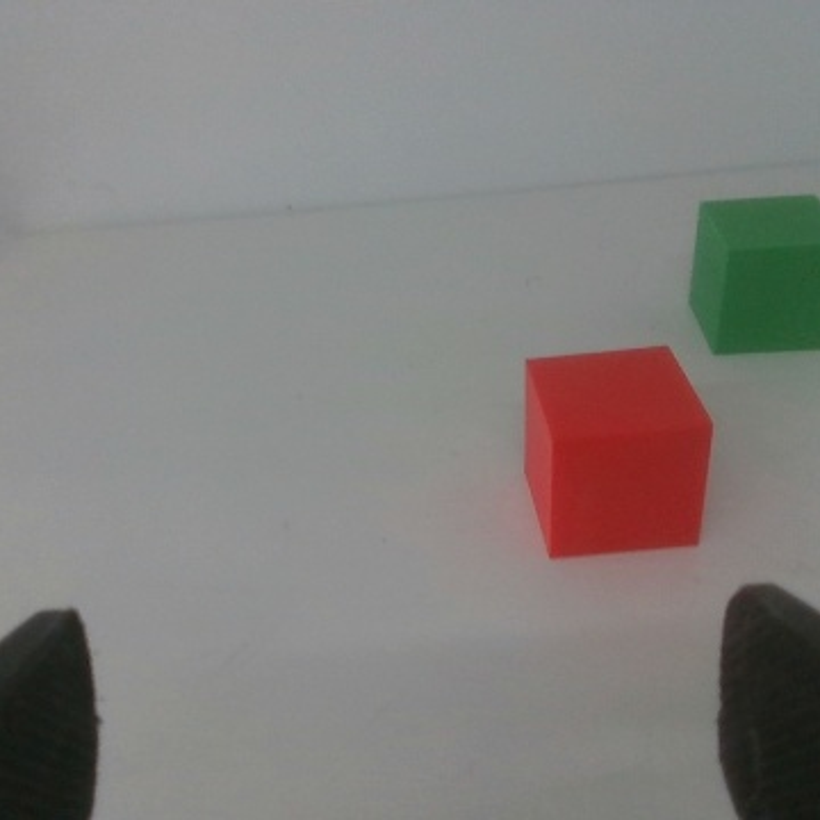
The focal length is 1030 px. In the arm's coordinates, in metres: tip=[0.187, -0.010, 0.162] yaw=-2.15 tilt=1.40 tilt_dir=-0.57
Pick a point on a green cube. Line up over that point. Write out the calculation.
Green cube: at (773, 272)
Going straight down, the gripper lands: below the image
Error right in the image ≈ 0.151 m
Error up in the image ≈ 0.305 m
Image right, in the arm's axes = (cos(yaw), sin(yaw)) = (cos(-2.15), sin(-2.15)) = (-0.547, -0.837)
Image up, in the arm's axes = (-sin(yaw), cos(yaw)) = (0.837, -0.547)
Move = error right * image right + error up * image up = 0.151 * (-0.547, -0.837) + 0.305 * (0.837, -0.547) = (0.173, -0.293) m
New position = tip + move = (0.187, -0.010) + (0.173, -0.293) = (0.360, -0.303) m
Distance to move = sqrt(0.173^2 + (-0.293)^2) = 0.340 m
Lined up before the move (within 0.02 m)? 0.340 >= 0.02, so no
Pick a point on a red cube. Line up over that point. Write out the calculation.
Red cube: at (618, 447)
Going straight down, the gripper lands: below the image
Error right in the image ≈ 0.061 m
Error up in the image ≈ 0.176 m
Image right, in the arm's axes = (cos(yaw), sin(yaw)) = (cos(-2.15), sin(-2.15)) = (-0.547, -0.837)
Image up, in the arm's axes = (-sin(yaw), cos(yaw)) = (0.837, -0.547)
Move = error right * image right + error up * image up = 0.061 * (-0.547, -0.837) + 0.176 * (0.837, -0.547) = (0.114, -0.147) m
New position = tip + move = (0.187, -0.010) + (0.114, -0.147) = (0.301, -0.157) m
Distance to move = sqrt(0.114^2 + (-0.147)^2) = 0.186 m
Lined up before the move (within 0.02 m)? 0.186 >= 0.02, so no
